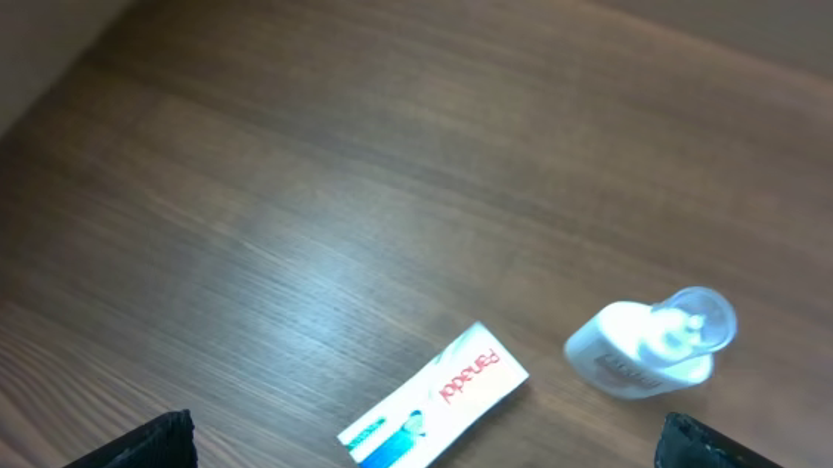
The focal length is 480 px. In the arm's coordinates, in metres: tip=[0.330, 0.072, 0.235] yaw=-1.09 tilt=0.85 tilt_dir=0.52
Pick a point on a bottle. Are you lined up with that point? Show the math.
Bottle: pixel (643, 347)
Where the gripper would land if lowered straight down: (440, 457)
Offset right in the image ≈ 0.103 m
Offset up in the image ≈ 0.051 m
Image right, in the arm's axes = (cos(yaw), sin(yaw)) = (cos(-1.09), sin(-1.09)) = (0.462, -0.887)
Image up, in the arm's axes = (-sin(yaw), cos(yaw)) = (0.887, 0.462)
Move = offset right * image right + offset up * image up = 0.103 * (0.462, -0.887) + 0.051 * (0.887, 0.462) = (0.093, -0.068) m
Target = tip + move = (0.330, 0.072) + (0.093, -0.068) = (0.423, 0.004) m
Length of the move = sqrt(0.093^2 + (-0.068)^2) = 0.115 m
Lined up (within 0.02 m)? 0.115 >= 0.02, so no
